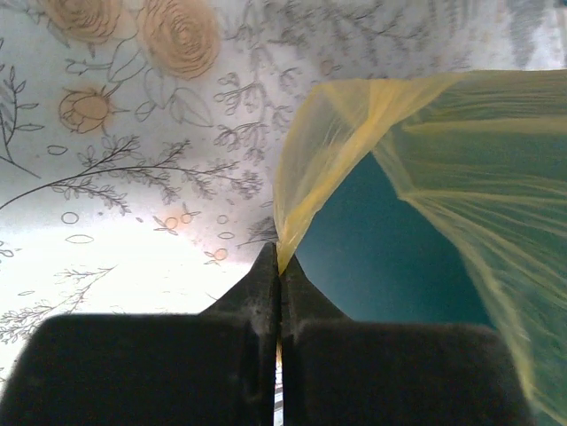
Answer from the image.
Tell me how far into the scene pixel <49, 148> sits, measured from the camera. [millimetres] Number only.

141

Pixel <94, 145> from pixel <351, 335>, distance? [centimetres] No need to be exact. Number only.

15

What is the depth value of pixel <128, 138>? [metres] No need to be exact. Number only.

0.16

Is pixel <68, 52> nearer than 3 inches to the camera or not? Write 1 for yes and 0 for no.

0

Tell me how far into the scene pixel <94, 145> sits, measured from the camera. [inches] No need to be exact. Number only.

6

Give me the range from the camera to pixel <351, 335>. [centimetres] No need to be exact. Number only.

3

